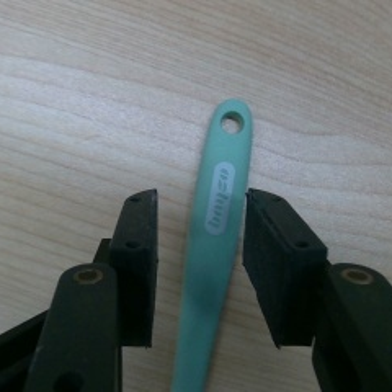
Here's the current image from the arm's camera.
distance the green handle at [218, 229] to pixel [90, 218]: 4.6 centimeters
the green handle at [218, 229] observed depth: 12.2 centimeters
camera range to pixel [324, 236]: 13.1 centimeters
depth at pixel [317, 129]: 13.0 centimeters
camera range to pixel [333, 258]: 13.1 centimeters
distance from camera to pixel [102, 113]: 12.8 centimeters
